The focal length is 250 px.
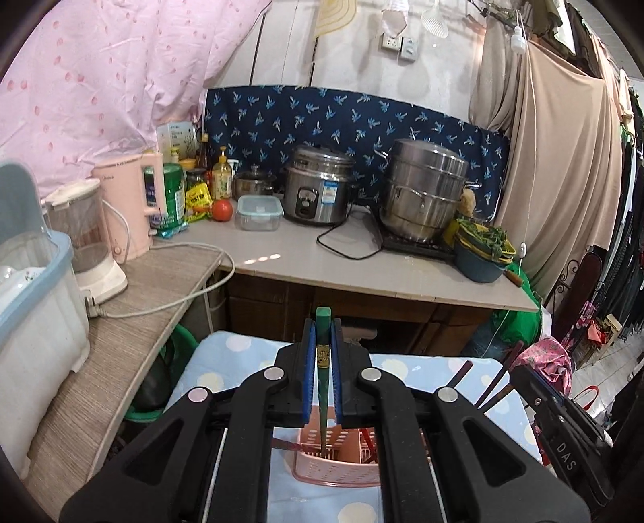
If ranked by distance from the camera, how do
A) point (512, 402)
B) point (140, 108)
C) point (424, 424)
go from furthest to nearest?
point (140, 108) > point (512, 402) > point (424, 424)

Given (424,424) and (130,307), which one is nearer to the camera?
(424,424)

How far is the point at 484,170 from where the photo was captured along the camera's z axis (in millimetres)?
898

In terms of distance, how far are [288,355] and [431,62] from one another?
134.9cm

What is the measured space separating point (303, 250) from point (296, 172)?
0.907ft

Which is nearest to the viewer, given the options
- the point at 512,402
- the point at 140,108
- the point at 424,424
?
the point at 424,424

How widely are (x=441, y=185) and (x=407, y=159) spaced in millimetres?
135

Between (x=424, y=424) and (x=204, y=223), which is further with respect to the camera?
(x=204, y=223)

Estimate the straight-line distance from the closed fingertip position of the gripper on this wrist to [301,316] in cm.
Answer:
72.1

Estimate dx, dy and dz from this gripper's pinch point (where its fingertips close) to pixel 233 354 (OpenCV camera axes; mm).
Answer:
(-165, 137, 282)

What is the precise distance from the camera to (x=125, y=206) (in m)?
0.421

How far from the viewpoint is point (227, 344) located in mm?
429

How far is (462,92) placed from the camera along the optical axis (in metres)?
0.883

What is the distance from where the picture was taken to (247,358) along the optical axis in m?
0.410

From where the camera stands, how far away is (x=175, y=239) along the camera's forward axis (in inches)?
25.21

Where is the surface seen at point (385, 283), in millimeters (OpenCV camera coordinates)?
(163, 60, 630)

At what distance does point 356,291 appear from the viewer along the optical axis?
1.981 feet

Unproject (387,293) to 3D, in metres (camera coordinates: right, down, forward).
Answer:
(0.164, 0.083, 0.608)

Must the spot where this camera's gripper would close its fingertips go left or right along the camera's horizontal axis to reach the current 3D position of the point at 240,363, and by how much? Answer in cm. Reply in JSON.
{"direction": "left", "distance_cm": 14.6}

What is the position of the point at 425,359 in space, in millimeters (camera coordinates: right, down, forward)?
(213, 204, 455)

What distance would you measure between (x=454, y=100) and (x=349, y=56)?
555 millimetres

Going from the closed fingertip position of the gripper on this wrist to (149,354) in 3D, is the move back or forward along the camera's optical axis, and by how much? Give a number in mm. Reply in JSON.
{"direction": "forward", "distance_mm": 163}

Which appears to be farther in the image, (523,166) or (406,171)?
(523,166)

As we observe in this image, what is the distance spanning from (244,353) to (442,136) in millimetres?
1110

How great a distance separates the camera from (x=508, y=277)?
0.792 m

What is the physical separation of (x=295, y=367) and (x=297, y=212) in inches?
30.35

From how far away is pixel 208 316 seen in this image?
653 mm
